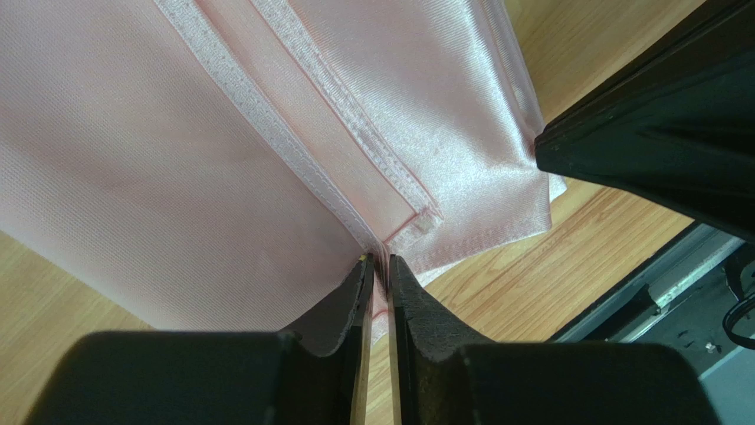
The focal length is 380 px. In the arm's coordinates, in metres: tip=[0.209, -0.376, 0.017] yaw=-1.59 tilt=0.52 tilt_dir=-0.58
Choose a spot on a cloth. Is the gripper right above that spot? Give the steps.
Cloth: at (248, 140)
Spot straight below the gripper: (376, 257)
Offset right in the picture ≈ -0.042 m
Offset up in the picture ≈ 0.051 m
Picture right, in the arm's axes = (cos(yaw), sin(yaw)) = (cos(-1.59), sin(-1.59)) = (-0.019, -1.000)
Picture up, in the arm's axes = (-sin(yaw), cos(yaw)) = (1.000, -0.019)
Move = offset right × picture right + offset up × picture up = -0.042 × (-0.019, -1.000) + 0.051 × (1.000, -0.019) = (0.052, 0.041) m
New position = tip + move = (0.209, -0.376) + (0.052, 0.041) = (0.261, -0.335) m
Distance to move = √(0.052² + 0.041²) = 0.066 m
Lined up (within 0.02 m)? 0.066 ≥ 0.02, so no
